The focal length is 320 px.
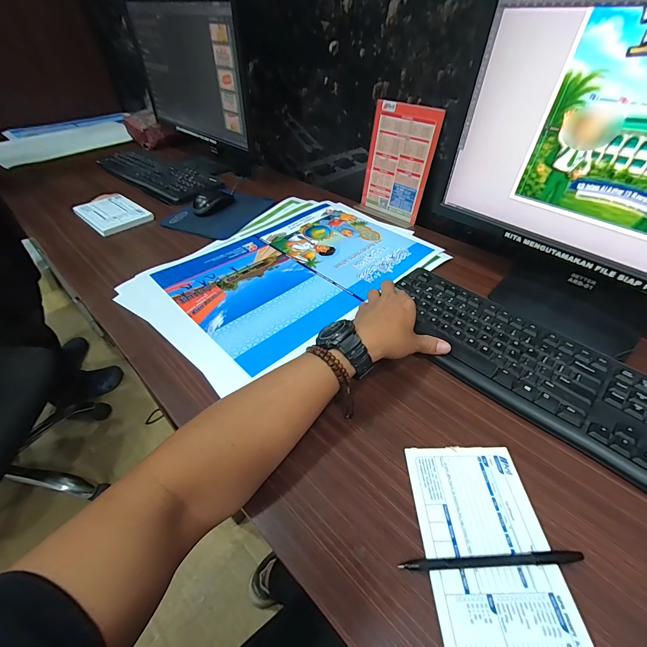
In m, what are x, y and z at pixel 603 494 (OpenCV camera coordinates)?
(0.263, 0.161, 0.297)

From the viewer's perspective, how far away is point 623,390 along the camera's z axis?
36.4 cm

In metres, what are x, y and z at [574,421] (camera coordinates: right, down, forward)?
(0.269, 0.105, 0.339)

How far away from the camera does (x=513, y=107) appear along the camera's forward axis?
42.6 cm

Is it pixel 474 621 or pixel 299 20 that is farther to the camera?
pixel 299 20

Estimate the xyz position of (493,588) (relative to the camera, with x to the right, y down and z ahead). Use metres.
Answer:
(0.136, 0.212, 0.252)

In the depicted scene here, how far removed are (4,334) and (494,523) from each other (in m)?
1.36

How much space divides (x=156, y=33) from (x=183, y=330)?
0.90 m

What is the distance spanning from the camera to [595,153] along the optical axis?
0.39 metres

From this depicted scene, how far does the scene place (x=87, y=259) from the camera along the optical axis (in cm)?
65.5

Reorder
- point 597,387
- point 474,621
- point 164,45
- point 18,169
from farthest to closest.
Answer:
1. point 18,169
2. point 164,45
3. point 597,387
4. point 474,621

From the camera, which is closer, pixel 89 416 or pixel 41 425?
pixel 41 425

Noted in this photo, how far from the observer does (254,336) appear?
44.6 centimetres

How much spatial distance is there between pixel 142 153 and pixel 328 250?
2.951ft

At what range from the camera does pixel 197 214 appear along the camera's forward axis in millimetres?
725

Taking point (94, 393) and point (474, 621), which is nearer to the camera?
point (474, 621)

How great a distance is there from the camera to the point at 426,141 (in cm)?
61.5

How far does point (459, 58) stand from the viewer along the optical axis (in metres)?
0.53

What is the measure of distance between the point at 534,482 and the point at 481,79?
508 mm

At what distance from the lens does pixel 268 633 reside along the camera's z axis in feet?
1.42

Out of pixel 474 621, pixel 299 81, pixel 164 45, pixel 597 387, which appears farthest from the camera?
pixel 164 45

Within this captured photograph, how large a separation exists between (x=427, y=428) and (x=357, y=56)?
71.6 centimetres

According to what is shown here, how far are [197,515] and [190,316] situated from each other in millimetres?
293
